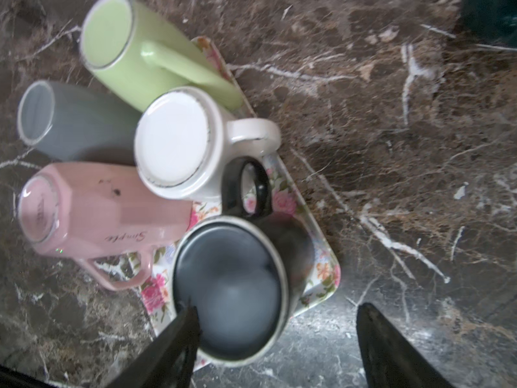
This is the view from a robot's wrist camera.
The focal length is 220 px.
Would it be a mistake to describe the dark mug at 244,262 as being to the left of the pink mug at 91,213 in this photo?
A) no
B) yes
B
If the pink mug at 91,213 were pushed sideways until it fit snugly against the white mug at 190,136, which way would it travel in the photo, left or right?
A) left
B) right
B
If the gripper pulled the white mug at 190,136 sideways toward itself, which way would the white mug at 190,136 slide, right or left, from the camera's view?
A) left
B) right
B
